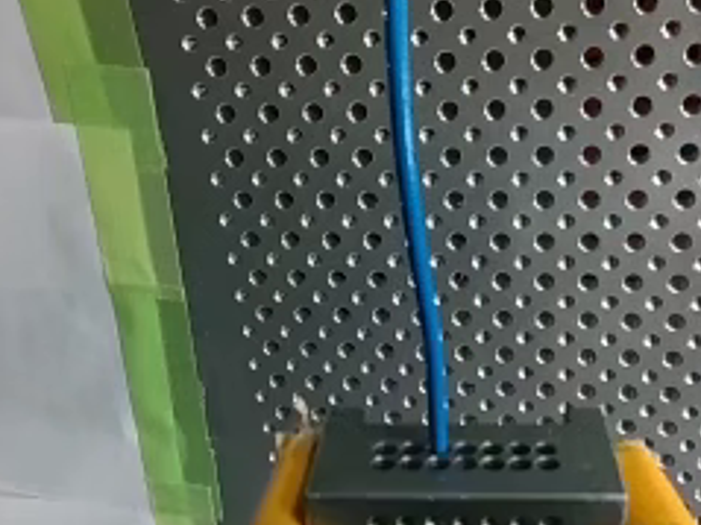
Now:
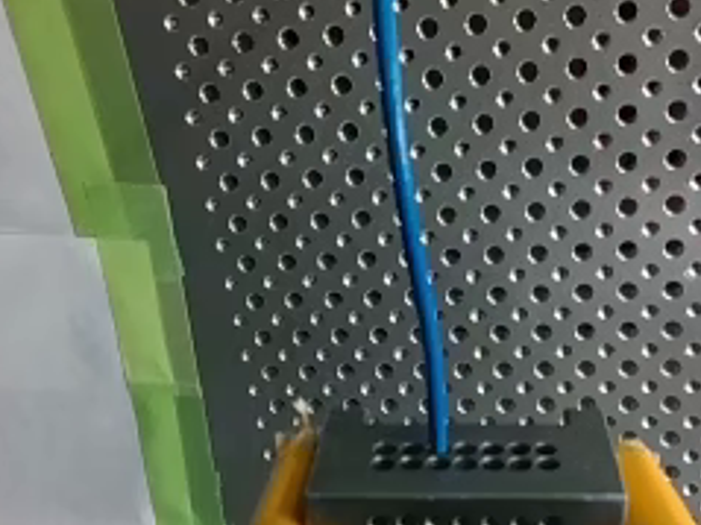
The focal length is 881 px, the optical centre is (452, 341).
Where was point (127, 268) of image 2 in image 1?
[108, 159]
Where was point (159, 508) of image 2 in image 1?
[141, 418]
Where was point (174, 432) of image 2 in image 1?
[157, 338]
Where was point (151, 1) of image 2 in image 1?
out of view
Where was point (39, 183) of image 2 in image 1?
[15, 62]
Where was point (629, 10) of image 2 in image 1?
out of view
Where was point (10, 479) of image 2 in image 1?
out of view
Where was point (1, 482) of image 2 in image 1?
out of view
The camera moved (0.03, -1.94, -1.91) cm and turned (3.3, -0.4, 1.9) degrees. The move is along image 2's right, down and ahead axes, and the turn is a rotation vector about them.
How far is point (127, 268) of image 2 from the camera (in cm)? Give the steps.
In image 1: (108, 159)
Lens distortion: small
Corrected for the turn = (108, 159) rotated by (-3.3, 0.4, -1.9) degrees = (113, 223)
Shift in y = 223 − 268 = -45 px
Pixels from centre = 223 − 341 = -118 px
Depth = (focal length × move down − pixels from centre × move ahead) ÷ shift = (881 × (-1.94) − (-118) × (-1.91)) ÷ (-45) = (-1709.14 − 225.38) ÷ (-45) = -1934.52 ÷ (-45) = 43.0 cm
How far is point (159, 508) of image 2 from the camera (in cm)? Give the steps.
In image 1: (141, 418)
Lens distortion: small
Corrected for the turn = (141, 418) rotated by (-3.3, 0.4, -1.9) degrees = (149, 479)
Shift in y = 479 − 508 = -29 px
Pixels from centre = 479 − 341 = 138 px
Depth = (focal length × move down − pixels from centre × move ahead) ÷ shift = (881 × (-1.94) − 138 × (-1.91)) ÷ (-29) = (-1709.14 − (-263.58)) ÷ (-29) = -1445.56 ÷ (-29) = 49.8 cm
